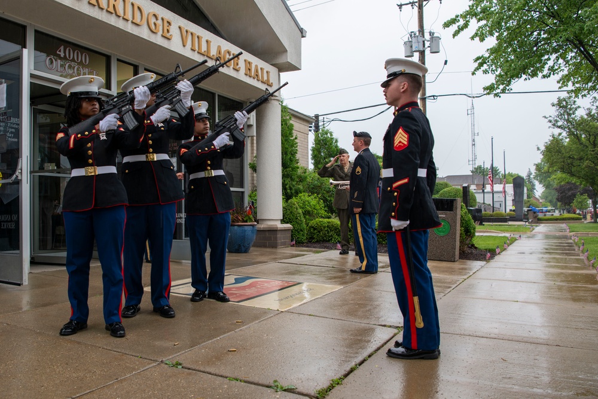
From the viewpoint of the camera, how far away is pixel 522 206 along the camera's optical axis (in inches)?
1452

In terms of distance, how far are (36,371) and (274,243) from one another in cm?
740

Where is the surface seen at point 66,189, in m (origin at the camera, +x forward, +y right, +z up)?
(3.63, -1.77, 0.08)

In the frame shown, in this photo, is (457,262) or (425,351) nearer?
(425,351)

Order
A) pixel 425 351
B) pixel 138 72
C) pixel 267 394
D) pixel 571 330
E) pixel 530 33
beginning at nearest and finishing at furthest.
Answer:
pixel 267 394
pixel 425 351
pixel 571 330
pixel 138 72
pixel 530 33

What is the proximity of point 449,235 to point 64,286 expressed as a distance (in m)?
5.92

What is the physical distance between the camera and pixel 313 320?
4.05m

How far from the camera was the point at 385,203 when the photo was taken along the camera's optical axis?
3305 millimetres

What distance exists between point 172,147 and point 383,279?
4.45m

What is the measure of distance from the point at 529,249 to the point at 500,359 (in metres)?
9.12

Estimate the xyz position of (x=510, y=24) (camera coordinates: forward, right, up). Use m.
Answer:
(13.78, 6.13, 5.07)

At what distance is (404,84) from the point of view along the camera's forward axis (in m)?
3.33

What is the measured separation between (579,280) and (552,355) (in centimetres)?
369

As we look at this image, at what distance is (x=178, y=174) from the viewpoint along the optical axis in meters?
5.48

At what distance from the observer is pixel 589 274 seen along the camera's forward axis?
6926mm

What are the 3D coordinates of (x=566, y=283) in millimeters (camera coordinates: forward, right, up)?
(6094, 3425, -1081)

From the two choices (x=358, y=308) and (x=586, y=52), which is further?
(x=586, y=52)

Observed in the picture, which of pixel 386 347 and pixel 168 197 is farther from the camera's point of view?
pixel 168 197

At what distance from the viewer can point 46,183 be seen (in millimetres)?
7699

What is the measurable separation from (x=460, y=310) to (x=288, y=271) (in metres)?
2.85

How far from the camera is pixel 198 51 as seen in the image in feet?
26.8

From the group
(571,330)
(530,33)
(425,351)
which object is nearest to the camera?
(425,351)

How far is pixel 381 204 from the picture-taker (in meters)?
3.36
